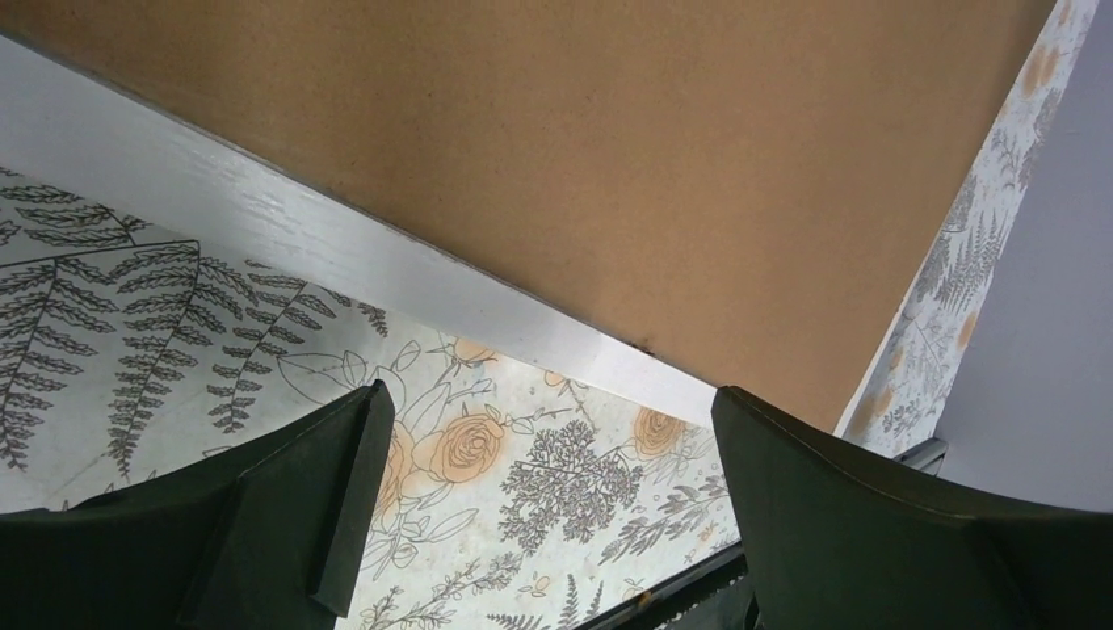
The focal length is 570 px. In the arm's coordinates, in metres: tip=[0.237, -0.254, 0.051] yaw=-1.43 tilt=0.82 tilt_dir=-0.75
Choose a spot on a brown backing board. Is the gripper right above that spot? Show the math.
Brown backing board: at (685, 160)
Spot straight below the gripper: (477, 347)
Error right in the picture ≈ 0.070 m
Error up in the picture ≈ 0.053 m
Picture right, in the arm's axes = (cos(yaw), sin(yaw)) = (cos(-1.43), sin(-1.43)) = (0.140, -0.990)
Picture up, in the arm's axes = (-sin(yaw), cos(yaw)) = (0.990, 0.140)
Move = error right × picture right + error up × picture up = 0.070 × (0.140, -0.990) + 0.053 × (0.990, 0.140) = (0.062, -0.062) m
New position = tip + move = (0.237, -0.254) + (0.062, -0.062) = (0.299, -0.316) m
Distance to move = √(0.062² + (-0.062)²) = 0.088 m
Lined up (within 0.02 m)? 0.088 ≥ 0.02, so no
